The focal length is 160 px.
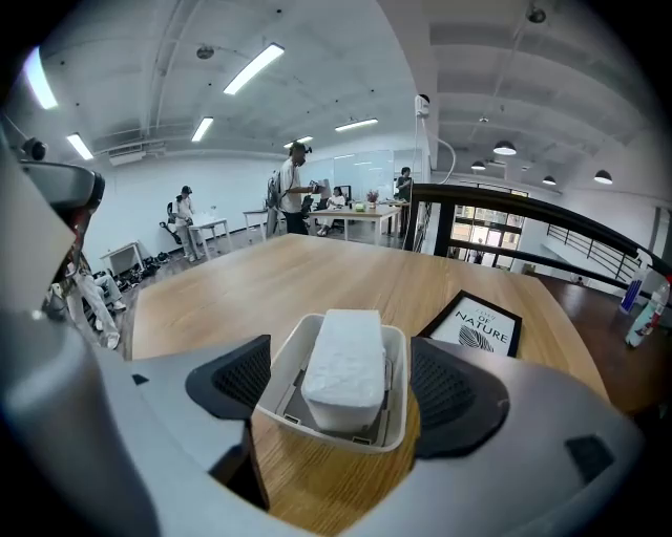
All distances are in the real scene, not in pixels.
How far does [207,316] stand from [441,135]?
6.409 m

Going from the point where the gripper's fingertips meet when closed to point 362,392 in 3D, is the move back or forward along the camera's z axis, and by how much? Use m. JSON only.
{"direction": "back", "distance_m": 0.024}

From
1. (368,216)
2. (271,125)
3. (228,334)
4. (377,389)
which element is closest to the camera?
(377,389)

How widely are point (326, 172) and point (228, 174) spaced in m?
3.273

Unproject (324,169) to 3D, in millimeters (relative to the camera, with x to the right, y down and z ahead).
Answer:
(-463, -3306, 5063)

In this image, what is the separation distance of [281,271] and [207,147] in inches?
232.63

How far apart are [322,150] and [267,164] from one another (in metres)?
2.068

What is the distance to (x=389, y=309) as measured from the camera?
0.295m

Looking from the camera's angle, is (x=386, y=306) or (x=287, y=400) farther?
(x=386, y=306)

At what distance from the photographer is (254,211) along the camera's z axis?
3378 mm

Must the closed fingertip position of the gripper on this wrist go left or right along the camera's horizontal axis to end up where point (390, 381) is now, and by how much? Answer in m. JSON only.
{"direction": "right", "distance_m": 0.069}

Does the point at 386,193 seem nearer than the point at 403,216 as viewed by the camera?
No

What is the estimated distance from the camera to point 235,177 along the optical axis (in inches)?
170.35

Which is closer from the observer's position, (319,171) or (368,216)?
(368,216)

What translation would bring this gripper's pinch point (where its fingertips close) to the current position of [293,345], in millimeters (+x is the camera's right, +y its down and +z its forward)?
(-44, 40, 59)

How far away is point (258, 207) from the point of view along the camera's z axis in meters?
5.132

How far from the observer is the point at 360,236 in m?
3.838

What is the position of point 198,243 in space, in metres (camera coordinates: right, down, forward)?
(-3.814, -0.551, 3.523)

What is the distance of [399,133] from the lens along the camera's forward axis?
3.732 metres

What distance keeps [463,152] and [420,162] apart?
6.260 ft

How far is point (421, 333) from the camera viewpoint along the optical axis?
8.78 inches

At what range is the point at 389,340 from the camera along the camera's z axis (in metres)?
0.176

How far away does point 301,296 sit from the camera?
0.347 m

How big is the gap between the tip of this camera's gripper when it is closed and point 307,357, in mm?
118

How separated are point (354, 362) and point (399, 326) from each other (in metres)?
0.182

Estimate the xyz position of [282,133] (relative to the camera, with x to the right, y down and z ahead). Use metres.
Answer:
(-1.961, -4.631, 4.545)

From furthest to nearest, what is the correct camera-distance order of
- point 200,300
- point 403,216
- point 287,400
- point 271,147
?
point 271,147 → point 403,216 → point 200,300 → point 287,400
